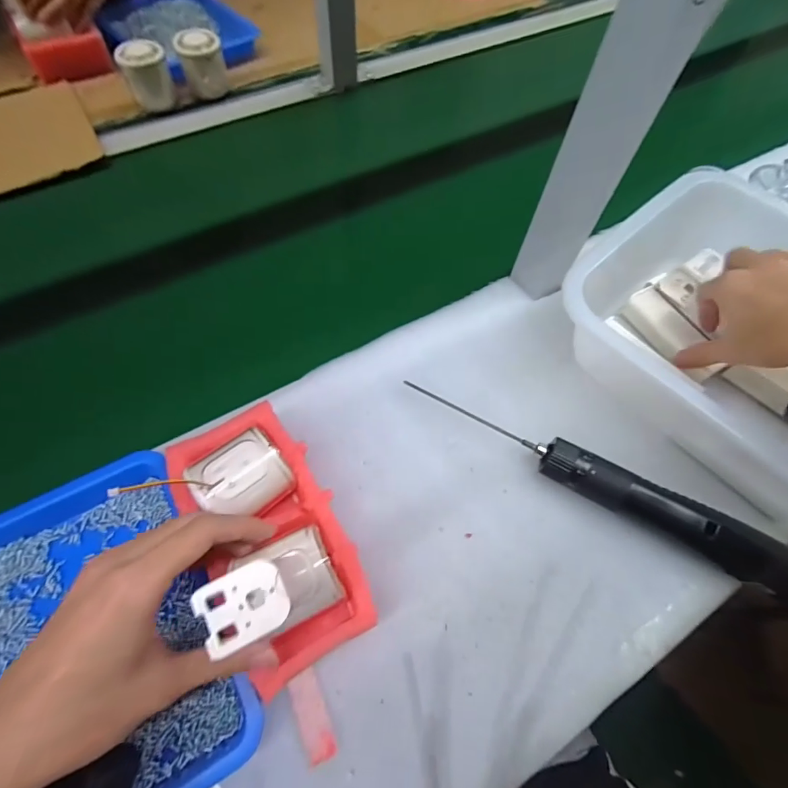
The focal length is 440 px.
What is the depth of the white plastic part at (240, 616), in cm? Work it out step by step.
Edge pixels: (194, 617), (281, 575)
Actual size ~ 3.7 cm
Apparent size = sqrt((281 - 194)**2 + (617 - 575)**2) = 97 px
Distance from the camera = focal length * actual size / apparent size = 440 * 3.7 / 97 = 16.8 cm
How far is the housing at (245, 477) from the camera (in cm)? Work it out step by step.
Edge pixels: (198, 505), (280, 455)
Actual size ~ 6.7 cm
Apparent size = sqrt((280 - 198)**2 + (505 - 455)**2) = 96 px
Distance from the camera = focal length * actual size / apparent size = 440 * 6.7 / 96 = 30.7 cm
